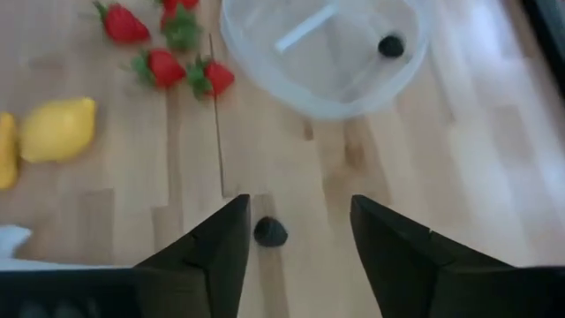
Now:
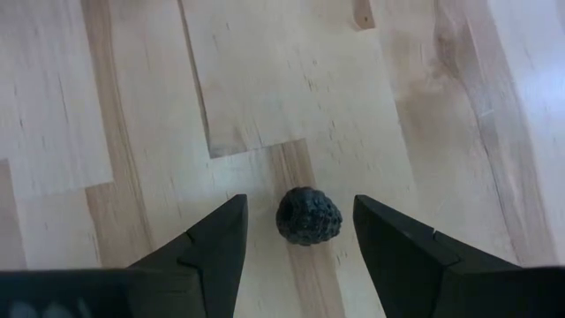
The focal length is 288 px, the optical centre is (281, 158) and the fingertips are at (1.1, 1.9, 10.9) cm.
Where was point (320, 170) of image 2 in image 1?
[280, 209]
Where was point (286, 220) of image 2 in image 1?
[259, 231]
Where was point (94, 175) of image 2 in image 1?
[158, 201]
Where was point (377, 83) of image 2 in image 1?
[313, 168]
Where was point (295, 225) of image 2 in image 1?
[263, 234]
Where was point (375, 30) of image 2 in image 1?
[314, 141]
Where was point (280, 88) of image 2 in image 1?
[263, 166]
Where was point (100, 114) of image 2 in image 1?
[166, 169]
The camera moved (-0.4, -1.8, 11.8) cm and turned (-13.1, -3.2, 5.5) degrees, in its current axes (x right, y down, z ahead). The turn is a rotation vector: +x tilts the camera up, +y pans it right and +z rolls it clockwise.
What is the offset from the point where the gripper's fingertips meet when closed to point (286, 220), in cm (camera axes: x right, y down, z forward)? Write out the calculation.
Same point in image 1: (259, 231)
Lens distortion: small
With the camera's turn undone = (259, 231) rotated by (13.1, 3.2, -5.5) degrees = (279, 165)
Disparity in y = 165 - 220 = -55 px
Pixels from centre = 165 - 158 = 7 px
Depth = (focal length * move down - pixels from centre * move ahead) / disparity = (288 * (-1.8) - 7 * 11.8) / (-55) = (-518.4 - 82.6) / (-55) = -601 / (-55) = 10.9 cm
Right of the camera = (x - centre x) * depth / focal length = (286 - 281) * 10.9 / 288 = 0.2 cm
Down from the camera = (y - centre y) * depth / focal length = (220 - 158) * 10.9 / 288 = 2.3 cm
From the fingertips = (right, down, depth) - fingertips = (0.2, 2.3, 10.9) - (1.1, 1.9, 10.9) = (-0.9, 0.4, 0.0) cm
Between the fingers? yes
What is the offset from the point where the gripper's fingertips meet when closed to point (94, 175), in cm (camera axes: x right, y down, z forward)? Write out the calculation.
Same point in image 1: (158, 201)
Lens distortion: small
With the camera's turn undone = (158, 201) rotated by (13.1, 3.2, -5.5) degrees = (179, 145)
Disparity in x = 179 - 94 = 85 px
Pixels from centre = 179 - 281 = -102 px
Depth = (focal length * move right - pixels from centre * move ahead) / disparity = (288 * (-0.4) - (-102) * 11.8) / 85 = (-115.2 - (-1203.6)) / 85 = 1088.4 / 85 = 12.8 cm
Right of the camera ~ -8.5 cm
Down from the camera ~ 0.7 cm
From the fingertips = (right, down, depth) - fingertips = (-8.5, 0.7, 12.8) - (1.1, 1.9, 10.9) = (-9.6, -1.2, 1.9) cm
Between the fingers? no
